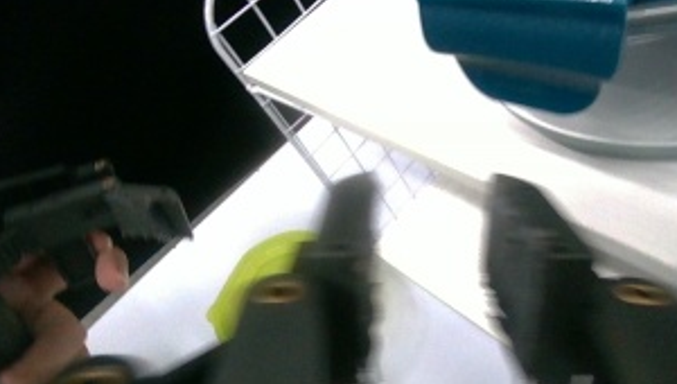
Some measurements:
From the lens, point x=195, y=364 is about 6.9 cm away.
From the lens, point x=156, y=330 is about 49.3 cm away.
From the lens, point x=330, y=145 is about 55.0 cm away.
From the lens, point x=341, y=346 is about 8.2 cm away.
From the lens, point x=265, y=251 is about 39.5 cm away.
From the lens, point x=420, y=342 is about 34.7 cm away.
